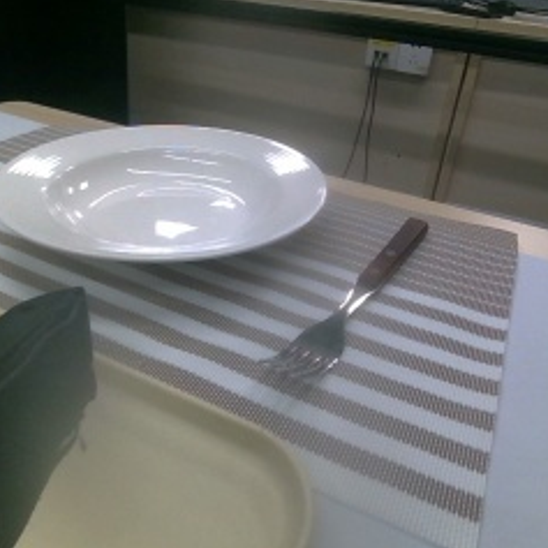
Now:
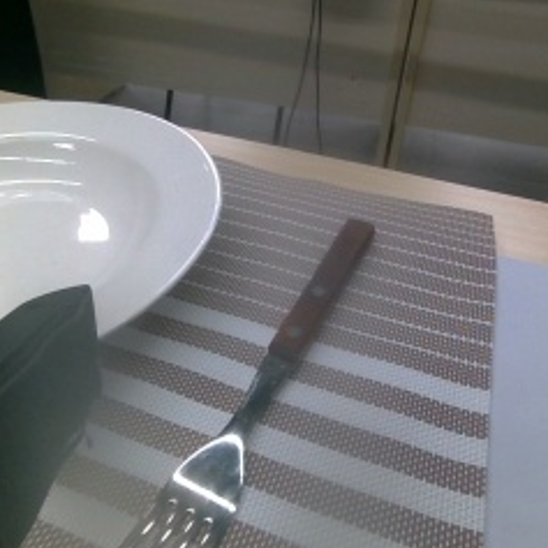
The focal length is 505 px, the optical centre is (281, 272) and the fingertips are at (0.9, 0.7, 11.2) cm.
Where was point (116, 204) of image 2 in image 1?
[252, 194]
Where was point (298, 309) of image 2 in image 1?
[376, 261]
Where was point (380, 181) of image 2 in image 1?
[428, 207]
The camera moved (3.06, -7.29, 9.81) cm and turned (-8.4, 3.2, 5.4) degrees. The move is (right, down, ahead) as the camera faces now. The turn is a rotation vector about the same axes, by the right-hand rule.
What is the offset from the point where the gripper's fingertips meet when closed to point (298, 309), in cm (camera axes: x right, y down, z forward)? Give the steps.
Match in image 1: (376, 261)
Lens distortion: small
With the camera's turn undone = (376, 261) rotated by (8.4, -3.2, -5.4) degrees = (343, 179)
Parallax in y = 179 - 309 = -130 px
Pixels from centre = 179 - 272 = -93 px
Depth = (focal length * move down - pixels from centre * move ahead) / parallax = (505 * (-7.29) - (-93) * 9.81) / (-130) = (-3681.45 - (-912.33)) / (-130) = -2769.12 / (-130) = 21.3 cm
Right of the camera = (x - centre x) * depth / focal length = (298 - 281) * 21.3 / 505 = 0.7 cm
Down from the camera = (y - centre y) * depth / focal length = (309 - 272) * 21.3 / 505 = 1.6 cm
From the fingertips = (right, down, depth) - fingertips = (0.7, 1.6, 21.3) - (0.9, 0.7, 11.2) = (-0.2, 0.9, 10.1) cm
Between the fingers? no
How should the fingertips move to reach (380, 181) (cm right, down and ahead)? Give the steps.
Match in image 1: (428, 207)
Lens distortion: small
With the camera's turn undone = (428, 207) rotated by (8.4, -3.2, -5.4) degrees = (392, 119)
Parallax in y = 119 - 181 = -62 px
Pixels from centre = 119 - 272 = -153 px
Depth = (focal length * move down - pixels from centre * move ahead) / parallax = (505 * (-7.29) - (-153) * 9.81) / (-62) = (-3681.45 - (-1500.93)) / (-62) = -2180.52 / (-62) = 35.2 cm
Right of the camera = (x - centre x) * depth / focal length = (380 - 281) * 35.2 / 505 = 6.9 cm
Down from the camera = (y - centre y) * depth / focal length = (181 - 272) * 35.2 / 505 = -6.3 cm
From the fingertips = (right, down, depth) - fingertips = (6.9, -6.3, 35.2) - (0.9, 0.7, 11.2) = (6.0, -7.0, 24.0) cm
Between the fingers? no
